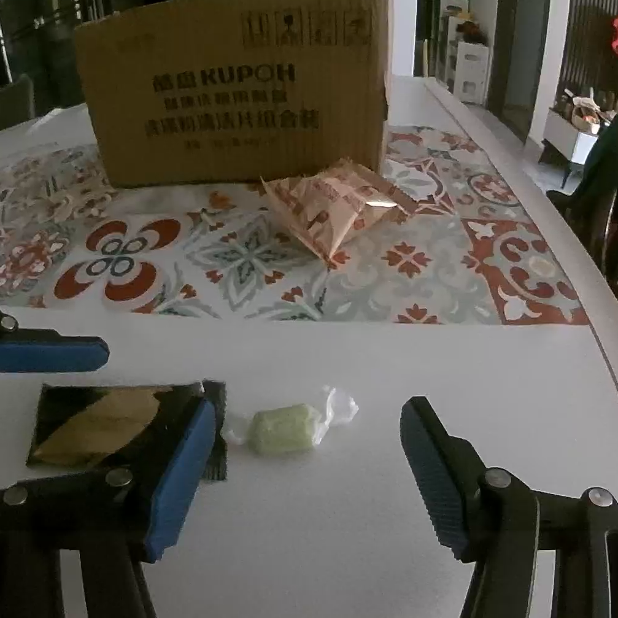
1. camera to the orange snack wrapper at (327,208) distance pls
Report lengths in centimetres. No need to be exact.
20 centimetres.
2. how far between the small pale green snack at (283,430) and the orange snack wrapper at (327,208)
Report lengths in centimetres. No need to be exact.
12 centimetres.
